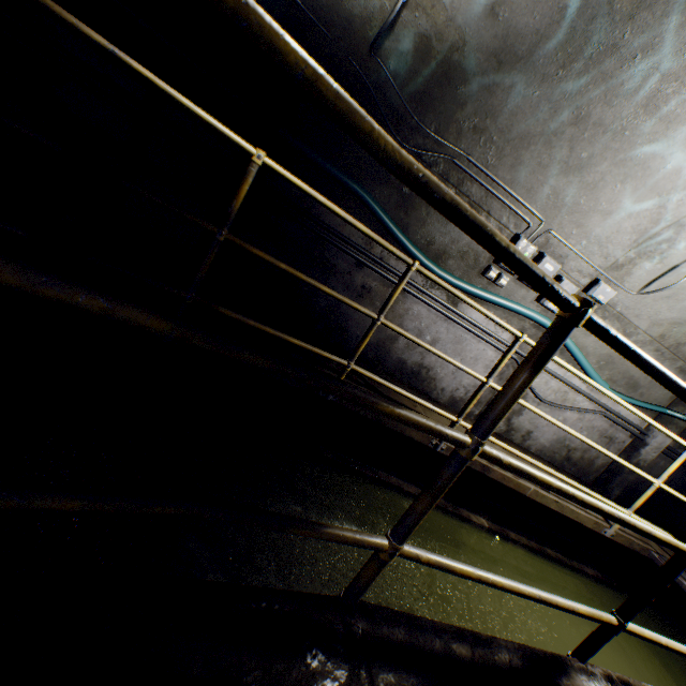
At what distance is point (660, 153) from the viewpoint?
325 centimetres

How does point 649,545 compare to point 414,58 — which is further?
point 649,545

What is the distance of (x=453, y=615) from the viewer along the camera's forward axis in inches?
112

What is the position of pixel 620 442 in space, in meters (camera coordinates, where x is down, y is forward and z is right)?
(1.54, 5.33, 4.31)

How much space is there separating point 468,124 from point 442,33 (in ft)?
2.62

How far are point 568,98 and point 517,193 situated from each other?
894 millimetres

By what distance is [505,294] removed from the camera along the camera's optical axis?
4.36 metres

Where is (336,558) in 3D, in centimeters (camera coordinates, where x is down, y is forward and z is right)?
(168, 267, -5)

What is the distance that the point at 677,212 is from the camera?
362 centimetres

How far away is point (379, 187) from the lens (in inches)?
144

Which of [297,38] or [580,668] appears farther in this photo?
[297,38]

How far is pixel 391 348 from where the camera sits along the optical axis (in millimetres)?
4457

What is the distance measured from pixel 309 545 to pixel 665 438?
5.61m

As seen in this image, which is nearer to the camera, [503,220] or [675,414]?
[503,220]

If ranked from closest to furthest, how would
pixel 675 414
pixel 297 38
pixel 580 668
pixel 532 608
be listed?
pixel 580 668
pixel 297 38
pixel 532 608
pixel 675 414

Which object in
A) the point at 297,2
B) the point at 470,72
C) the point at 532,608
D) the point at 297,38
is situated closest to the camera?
the point at 297,2

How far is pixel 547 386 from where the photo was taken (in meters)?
4.88

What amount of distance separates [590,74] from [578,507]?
4.35 meters

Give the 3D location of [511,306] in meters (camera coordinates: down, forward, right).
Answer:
(-0.46, 4.25, 2.09)

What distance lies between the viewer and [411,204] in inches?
150

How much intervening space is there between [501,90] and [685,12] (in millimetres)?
1219

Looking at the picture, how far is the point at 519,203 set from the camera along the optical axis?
3.85m

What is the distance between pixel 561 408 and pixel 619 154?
3.31m
